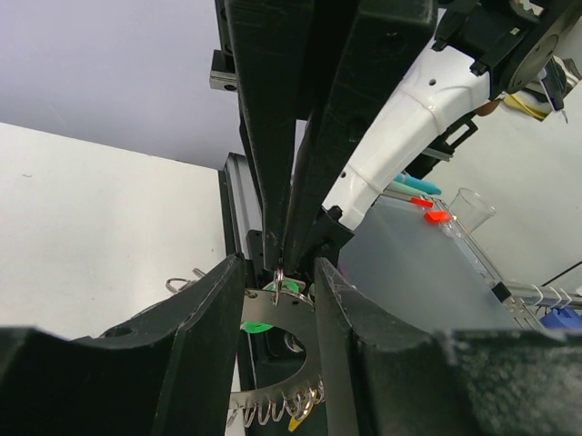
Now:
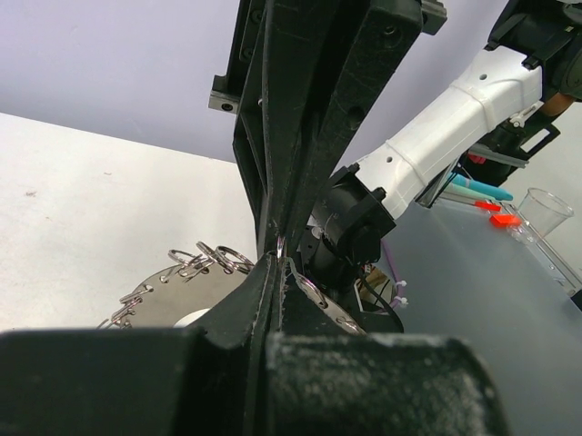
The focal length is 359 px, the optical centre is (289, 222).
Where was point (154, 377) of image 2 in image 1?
on the gripper
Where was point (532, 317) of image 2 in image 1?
[462, 311]
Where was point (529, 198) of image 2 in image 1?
[459, 197]
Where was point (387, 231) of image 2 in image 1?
[345, 243]
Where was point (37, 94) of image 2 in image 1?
out of view
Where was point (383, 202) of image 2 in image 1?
[340, 220]
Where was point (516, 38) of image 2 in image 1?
moved
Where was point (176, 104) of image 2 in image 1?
[108, 93]
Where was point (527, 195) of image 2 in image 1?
[458, 195]
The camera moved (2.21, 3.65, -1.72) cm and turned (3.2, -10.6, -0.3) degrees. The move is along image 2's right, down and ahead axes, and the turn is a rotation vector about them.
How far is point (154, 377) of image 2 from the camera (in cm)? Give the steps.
Same point in image 1: it moves with the camera, so can't triangulate
Estimated depth ≈ 3.1 cm
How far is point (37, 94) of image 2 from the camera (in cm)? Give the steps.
Same point in image 1: out of view, so can't triangulate
Estimated depth ≈ 58.7 cm
